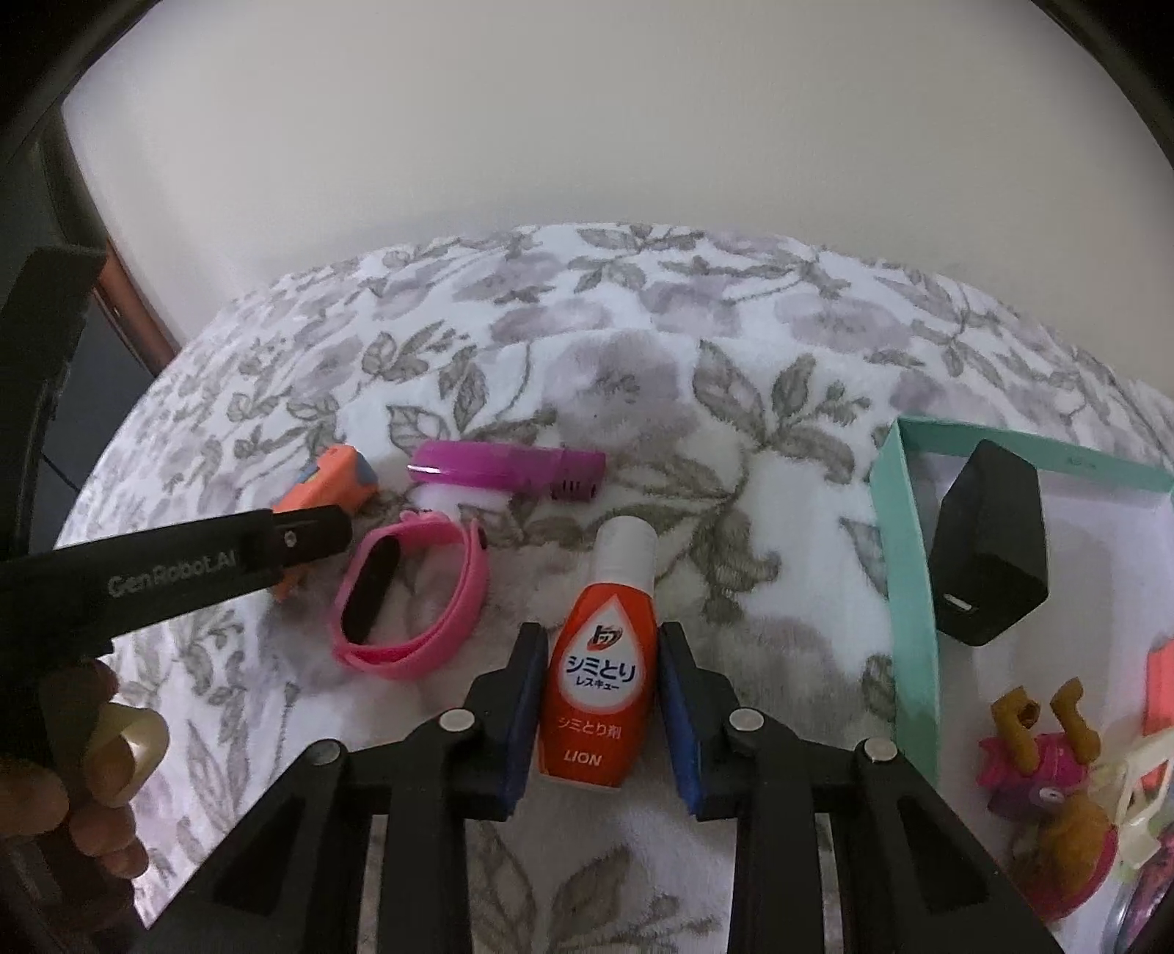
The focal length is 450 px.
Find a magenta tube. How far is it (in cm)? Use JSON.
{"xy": [507, 467], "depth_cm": 16.3}
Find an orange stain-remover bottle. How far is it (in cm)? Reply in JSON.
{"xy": [599, 661], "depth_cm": 10.3}
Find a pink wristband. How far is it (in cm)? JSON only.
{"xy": [412, 588], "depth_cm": 15.2}
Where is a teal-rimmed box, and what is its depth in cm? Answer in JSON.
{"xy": [910, 558], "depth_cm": 10.4}
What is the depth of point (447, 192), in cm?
32.5
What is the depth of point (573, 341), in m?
0.200
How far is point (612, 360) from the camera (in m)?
0.191
